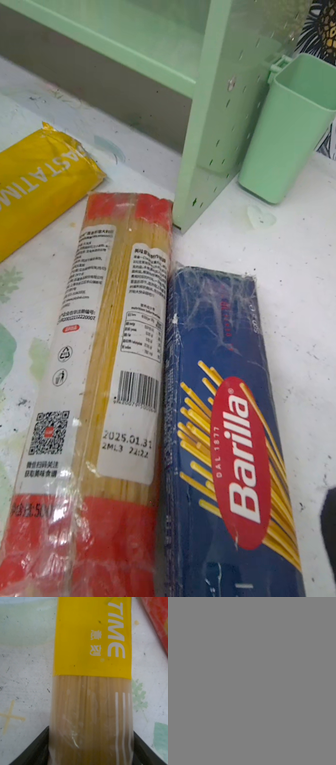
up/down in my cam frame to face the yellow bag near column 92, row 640 up
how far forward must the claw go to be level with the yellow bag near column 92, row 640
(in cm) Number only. 2.4
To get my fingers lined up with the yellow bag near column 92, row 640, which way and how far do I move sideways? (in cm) 0.5 right
